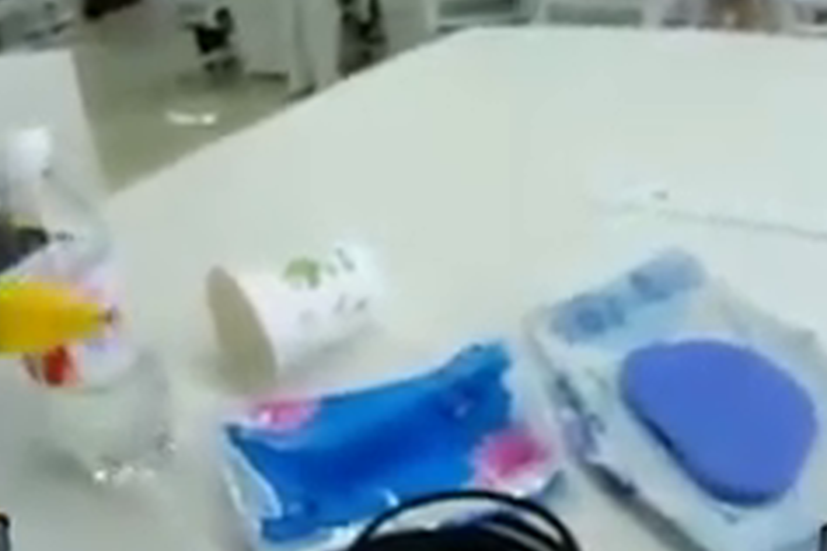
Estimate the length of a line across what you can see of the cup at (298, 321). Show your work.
Physical span ≈ 5.5 cm
Edge pixels: (288, 264), (306, 367)
Apparent span = √((306 - 288)² + (367 - 264)²) = 105 px
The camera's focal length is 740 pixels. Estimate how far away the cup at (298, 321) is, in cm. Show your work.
Depth = focal length · physical span / apparent span = 740 · 5.5 / 105 = 38.8 cm
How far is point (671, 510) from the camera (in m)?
0.25
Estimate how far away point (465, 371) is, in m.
0.31
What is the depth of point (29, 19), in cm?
490.6
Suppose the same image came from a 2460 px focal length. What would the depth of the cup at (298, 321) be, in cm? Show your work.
Depth = focal length · physical span / apparent span = 2460 · 5.5 / 105 = 128.9 cm
